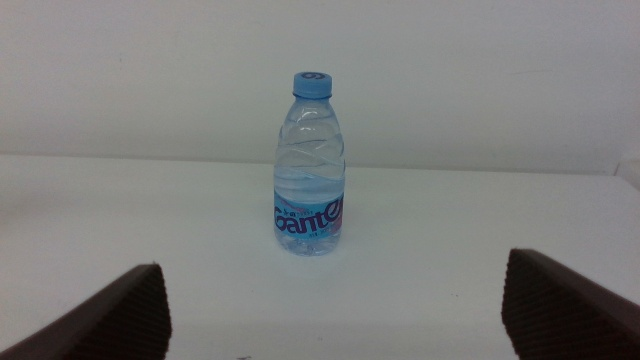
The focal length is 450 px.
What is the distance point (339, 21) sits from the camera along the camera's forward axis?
1.886ft

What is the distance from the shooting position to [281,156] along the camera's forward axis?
0.397 m

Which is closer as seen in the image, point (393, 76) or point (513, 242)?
point (513, 242)

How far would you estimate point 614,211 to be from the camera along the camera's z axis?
567mm

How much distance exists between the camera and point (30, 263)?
0.403 metres

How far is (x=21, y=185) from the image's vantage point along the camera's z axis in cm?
52.6

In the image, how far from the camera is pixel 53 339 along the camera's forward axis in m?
0.081

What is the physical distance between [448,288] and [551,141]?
1.215 feet

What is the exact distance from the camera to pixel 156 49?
590mm

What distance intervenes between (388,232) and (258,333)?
0.630ft

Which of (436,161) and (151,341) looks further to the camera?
(436,161)

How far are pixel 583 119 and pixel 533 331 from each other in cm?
64.7

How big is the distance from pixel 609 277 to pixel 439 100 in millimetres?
301

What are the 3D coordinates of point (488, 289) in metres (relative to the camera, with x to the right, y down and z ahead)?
(0.155, 0.101, 0.417)

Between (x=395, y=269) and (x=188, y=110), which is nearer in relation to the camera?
(x=395, y=269)

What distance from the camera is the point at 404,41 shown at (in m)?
0.589

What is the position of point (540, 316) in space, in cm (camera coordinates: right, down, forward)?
(4.9, 3.1, 10.2)

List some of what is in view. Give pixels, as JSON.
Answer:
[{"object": "water bottle", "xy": [312, 164]}]
